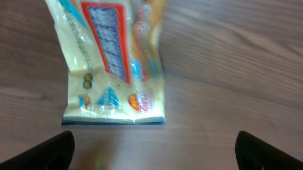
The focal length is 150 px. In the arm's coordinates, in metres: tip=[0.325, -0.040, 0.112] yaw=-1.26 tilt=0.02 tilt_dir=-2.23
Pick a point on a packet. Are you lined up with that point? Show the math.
Packet: at (113, 66)
Spot straight below the gripper: (150, 78)
Offset right in the image ≈ -0.041 m
Offset up in the image ≈ 0.013 m
Image right, in the arm's axes = (cos(yaw), sin(yaw)) = (cos(-1.26), sin(-1.26)) = (0.306, -0.952)
Image up, in the arm's axes = (-sin(yaw), cos(yaw)) = (0.952, 0.306)
Move = offset right * image right + offset up * image up = -0.041 * (0.306, -0.952) + 0.013 * (0.952, 0.306) = (0.000, 0.043) m
New position = tip + move = (0.325, -0.040) + (0.000, 0.043) = (0.325, 0.003) m
Distance to move = sqrt(0.000^2 + 0.043^2) = 0.043 m
Lined up (within 0.02 m)? 0.043 >= 0.02, so no
